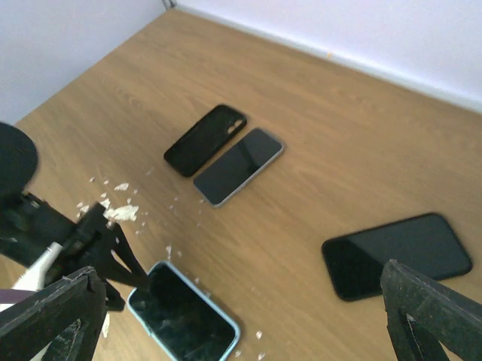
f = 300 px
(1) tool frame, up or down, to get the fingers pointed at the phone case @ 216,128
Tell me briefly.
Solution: The gripper should go down.
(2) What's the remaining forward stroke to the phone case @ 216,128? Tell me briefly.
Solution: 0.441 metres in the pointing direction.
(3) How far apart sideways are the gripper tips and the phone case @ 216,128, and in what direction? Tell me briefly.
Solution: Approximately 0.046 metres to the left.
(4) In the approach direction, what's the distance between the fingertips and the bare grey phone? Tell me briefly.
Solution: 0.368 metres in the pointing direction.
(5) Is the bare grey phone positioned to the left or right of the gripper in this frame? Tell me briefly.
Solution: Right.
